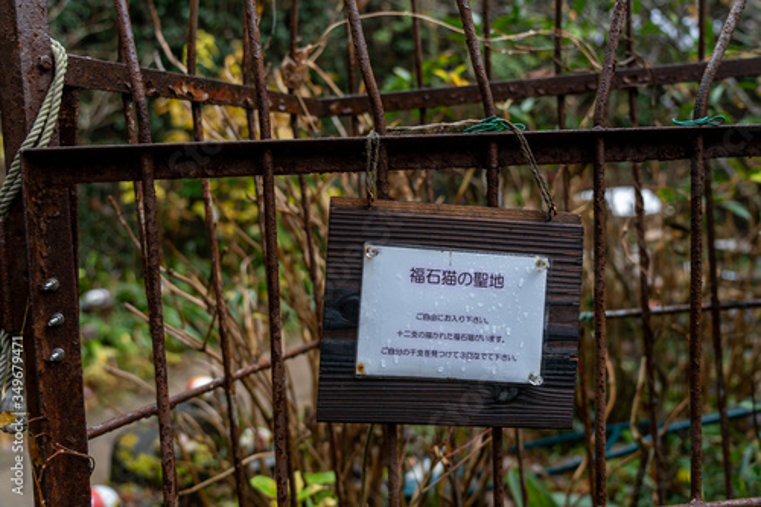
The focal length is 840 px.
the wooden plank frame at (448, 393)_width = 1.2 feet.
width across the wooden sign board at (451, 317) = 1.2 feet.
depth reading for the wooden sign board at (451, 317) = 4.0 feet.
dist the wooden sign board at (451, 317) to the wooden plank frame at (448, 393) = 0.4 feet.
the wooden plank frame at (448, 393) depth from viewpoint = 4.0 feet.
